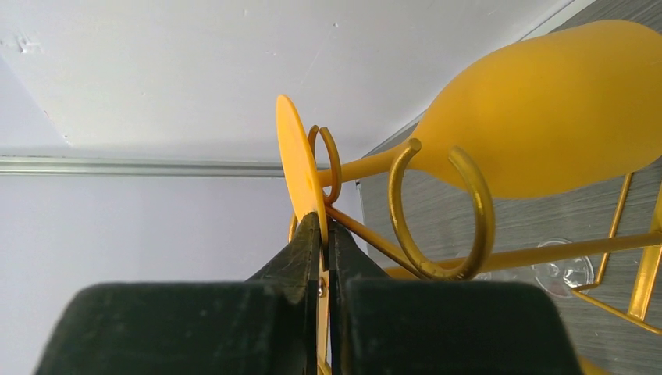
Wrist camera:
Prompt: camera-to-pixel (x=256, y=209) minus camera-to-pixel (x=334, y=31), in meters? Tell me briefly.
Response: 0.404m behind.

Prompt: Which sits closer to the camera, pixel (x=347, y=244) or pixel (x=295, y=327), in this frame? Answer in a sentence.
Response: Pixel (x=295, y=327) is closer to the camera.

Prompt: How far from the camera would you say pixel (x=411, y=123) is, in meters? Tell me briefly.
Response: Looks like 0.649m.

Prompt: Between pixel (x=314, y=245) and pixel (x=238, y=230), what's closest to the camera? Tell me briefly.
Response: Pixel (x=314, y=245), by the look of it.

